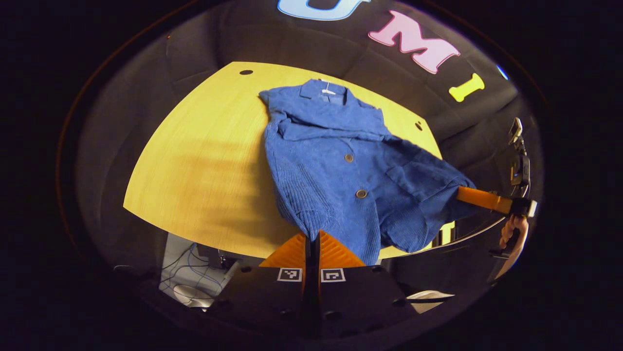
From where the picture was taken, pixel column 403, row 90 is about 22.7 inches away.
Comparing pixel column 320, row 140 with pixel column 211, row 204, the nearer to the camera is pixel column 211, row 204.
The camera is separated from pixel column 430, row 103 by 22.3 inches.
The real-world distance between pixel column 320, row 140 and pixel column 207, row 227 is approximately 13.8 inches.
